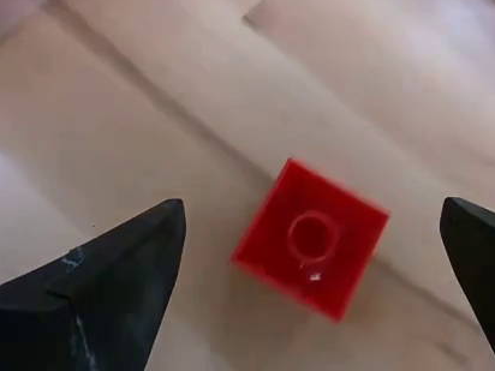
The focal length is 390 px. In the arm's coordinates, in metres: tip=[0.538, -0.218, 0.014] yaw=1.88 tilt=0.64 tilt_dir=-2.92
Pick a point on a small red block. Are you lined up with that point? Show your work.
Small red block: pixel (311, 237)
Spot straight below the gripper: (323, 218)
Gap right in the image ≈ -0.004 m
Gap up in the image ≈ -0.005 m
Image right, in the arm's axes = (cos(yaw), sin(yaw)) = (cos(1.88), sin(1.88)) = (-0.304, 0.953)
Image up, in the arm's axes = (-sin(yaw), cos(yaw)) = (-0.953, -0.304)
Move = gap right · image right + gap up · image up = -0.004 · (-0.304, 0.953) + (-0.005) · (-0.953, -0.304) = (0.006, -0.002) m
New position = tip + move = (0.538, -0.218) + (0.006, -0.002) = (0.544, -0.220) m
Distance to move = √(0.006² + (-0.002)²) = 0.006 m
Lined up (within 0.02 m)? 0.006 < 0.02, so yes
